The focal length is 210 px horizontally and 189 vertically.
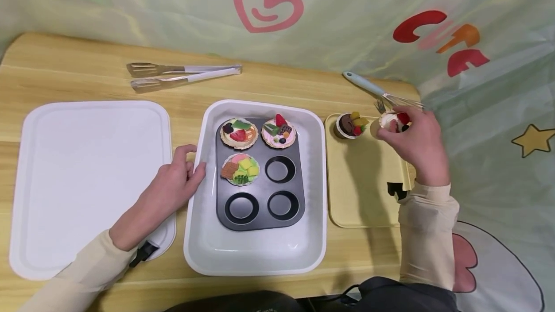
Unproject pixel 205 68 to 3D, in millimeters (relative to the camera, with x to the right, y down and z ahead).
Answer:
(-167, -223, 478)

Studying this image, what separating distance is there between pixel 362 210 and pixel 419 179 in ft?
0.652

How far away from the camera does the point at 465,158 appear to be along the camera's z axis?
47.0 cm

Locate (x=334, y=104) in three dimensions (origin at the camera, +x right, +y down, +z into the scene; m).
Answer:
(0.151, -0.151, 0.549)

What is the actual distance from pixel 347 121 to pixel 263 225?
310 mm

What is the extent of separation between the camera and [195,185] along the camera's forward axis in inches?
13.53

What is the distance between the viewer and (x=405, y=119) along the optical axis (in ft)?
1.299

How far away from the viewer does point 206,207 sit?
405mm

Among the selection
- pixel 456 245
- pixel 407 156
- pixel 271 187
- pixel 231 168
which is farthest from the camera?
pixel 456 245

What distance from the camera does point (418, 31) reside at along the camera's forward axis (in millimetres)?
425

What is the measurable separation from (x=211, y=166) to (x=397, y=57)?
53.4cm

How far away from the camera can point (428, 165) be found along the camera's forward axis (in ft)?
1.012

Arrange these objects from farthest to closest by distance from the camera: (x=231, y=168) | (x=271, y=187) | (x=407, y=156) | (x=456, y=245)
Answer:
(x=456, y=245) > (x=271, y=187) > (x=231, y=168) > (x=407, y=156)

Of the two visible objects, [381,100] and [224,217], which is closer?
[224,217]

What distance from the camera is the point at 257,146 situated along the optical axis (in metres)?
0.439

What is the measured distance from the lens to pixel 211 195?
416 mm

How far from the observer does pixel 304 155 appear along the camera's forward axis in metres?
0.491

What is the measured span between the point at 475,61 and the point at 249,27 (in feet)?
1.610

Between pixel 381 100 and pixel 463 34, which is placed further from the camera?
pixel 381 100

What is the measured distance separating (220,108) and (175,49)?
0.688ft

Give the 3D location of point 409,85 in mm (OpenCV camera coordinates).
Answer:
(391, -232, 623)

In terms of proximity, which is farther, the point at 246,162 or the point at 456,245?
the point at 456,245

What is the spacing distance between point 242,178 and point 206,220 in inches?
4.76
